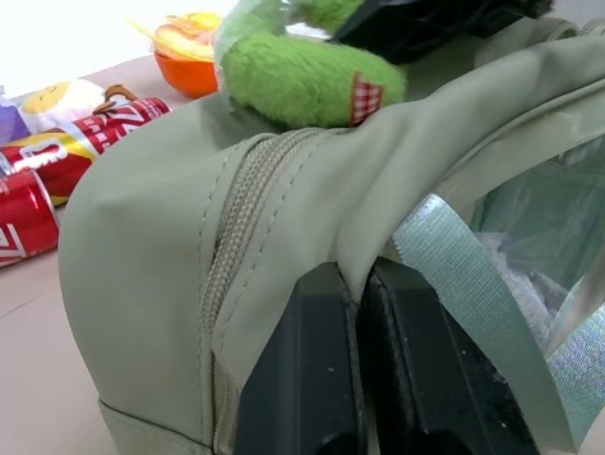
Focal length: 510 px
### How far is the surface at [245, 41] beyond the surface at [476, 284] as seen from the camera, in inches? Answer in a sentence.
My estimate is 1.0 inches.

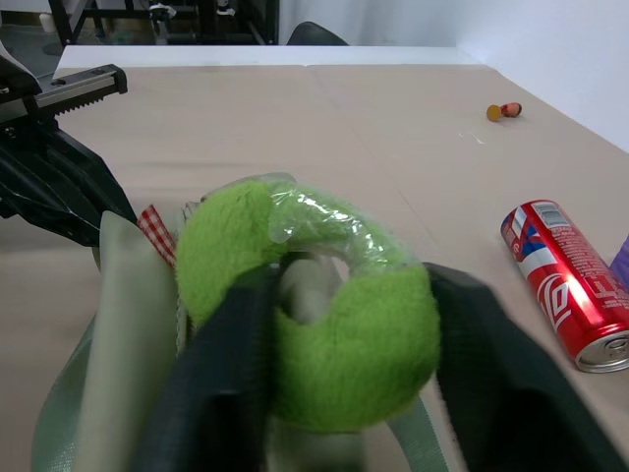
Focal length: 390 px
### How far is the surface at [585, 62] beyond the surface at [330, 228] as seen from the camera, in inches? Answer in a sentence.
My estimate is 18.5 inches.

